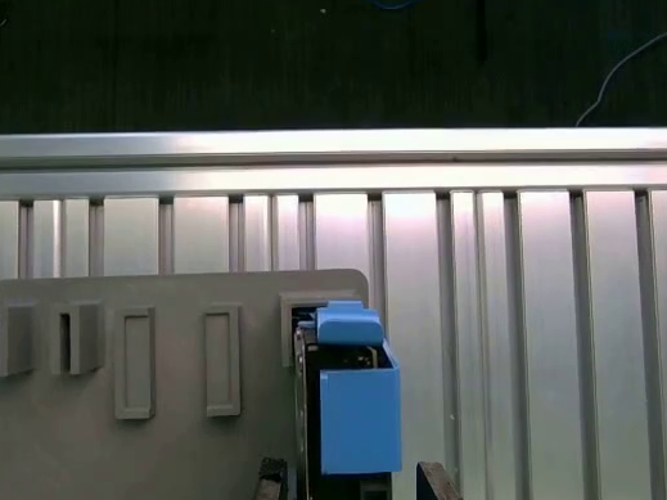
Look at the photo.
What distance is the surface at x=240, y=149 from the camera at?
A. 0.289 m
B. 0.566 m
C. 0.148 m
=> A. 0.289 m
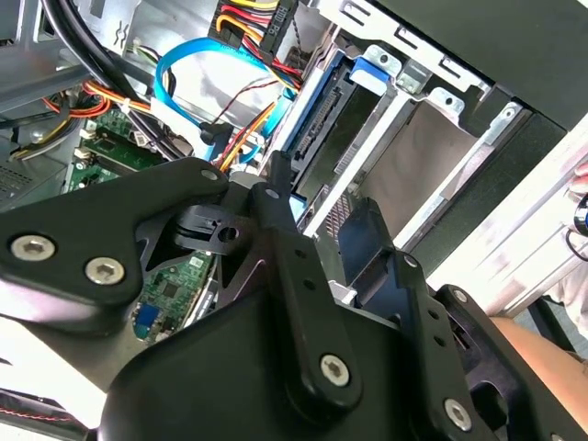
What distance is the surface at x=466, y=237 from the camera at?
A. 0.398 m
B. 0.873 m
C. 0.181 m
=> C. 0.181 m
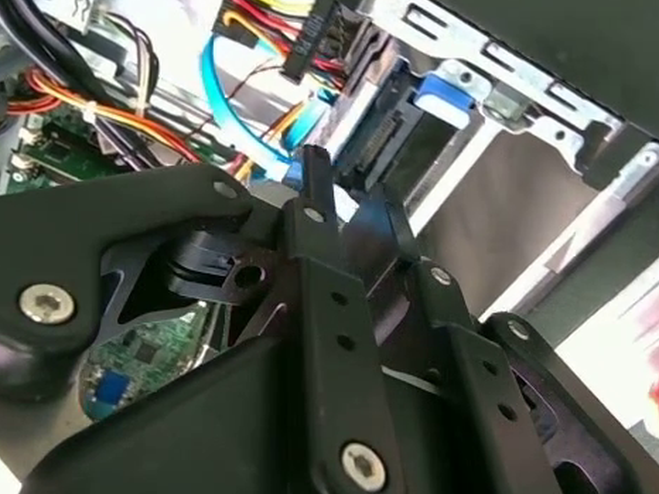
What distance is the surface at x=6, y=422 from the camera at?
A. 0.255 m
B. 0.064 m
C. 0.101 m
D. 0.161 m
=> B. 0.064 m
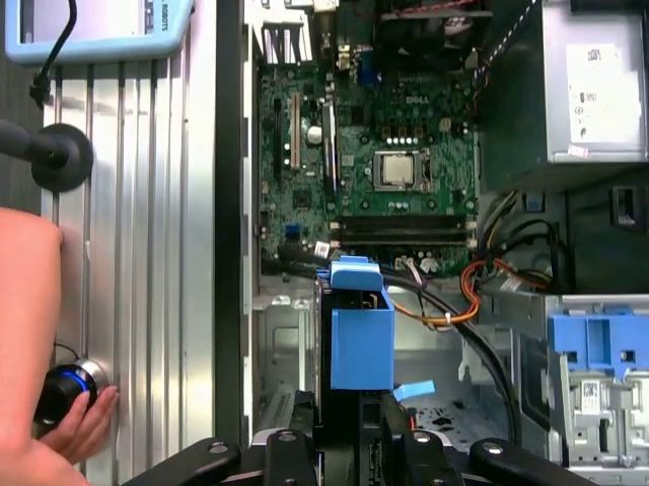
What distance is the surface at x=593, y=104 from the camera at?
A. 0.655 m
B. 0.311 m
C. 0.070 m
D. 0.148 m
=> B. 0.311 m
